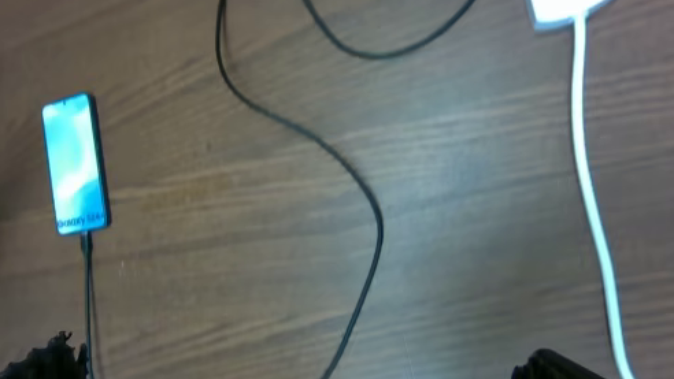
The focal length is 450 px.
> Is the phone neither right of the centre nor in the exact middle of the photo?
yes
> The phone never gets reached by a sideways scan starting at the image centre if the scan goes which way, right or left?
right
